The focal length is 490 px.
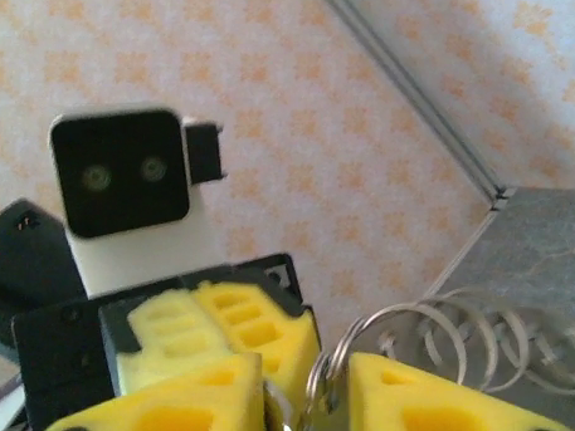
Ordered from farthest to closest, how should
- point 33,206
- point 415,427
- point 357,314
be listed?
1. point 357,314
2. point 33,206
3. point 415,427

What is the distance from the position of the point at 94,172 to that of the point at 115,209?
14mm

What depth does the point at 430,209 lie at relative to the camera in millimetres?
907

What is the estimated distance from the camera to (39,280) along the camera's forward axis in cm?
22.5

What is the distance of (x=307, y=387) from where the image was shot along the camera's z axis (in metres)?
0.11

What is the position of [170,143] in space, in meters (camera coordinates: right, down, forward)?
(-0.040, -0.025, 0.169)

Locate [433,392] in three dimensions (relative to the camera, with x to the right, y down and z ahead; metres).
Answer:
(0.022, 0.027, 0.074)

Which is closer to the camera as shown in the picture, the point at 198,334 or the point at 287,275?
the point at 198,334

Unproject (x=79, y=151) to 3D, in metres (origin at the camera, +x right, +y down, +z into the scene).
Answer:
(-0.066, -0.020, 0.157)

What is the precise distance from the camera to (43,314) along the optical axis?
0.15 meters

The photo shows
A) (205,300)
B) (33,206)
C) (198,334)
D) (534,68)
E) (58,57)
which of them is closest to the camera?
(198,334)

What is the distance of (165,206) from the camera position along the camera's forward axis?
173 millimetres

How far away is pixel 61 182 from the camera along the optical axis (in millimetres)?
158

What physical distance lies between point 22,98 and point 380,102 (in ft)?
1.85

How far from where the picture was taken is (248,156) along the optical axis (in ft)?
2.61

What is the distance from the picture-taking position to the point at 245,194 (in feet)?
2.63

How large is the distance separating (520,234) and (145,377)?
2.516ft

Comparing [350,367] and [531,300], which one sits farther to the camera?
[531,300]

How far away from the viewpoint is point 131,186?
16.7cm

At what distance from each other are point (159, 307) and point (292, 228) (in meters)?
0.69

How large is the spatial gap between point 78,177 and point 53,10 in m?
0.66

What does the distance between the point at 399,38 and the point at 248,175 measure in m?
0.34

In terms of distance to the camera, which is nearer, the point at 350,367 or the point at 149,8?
the point at 350,367
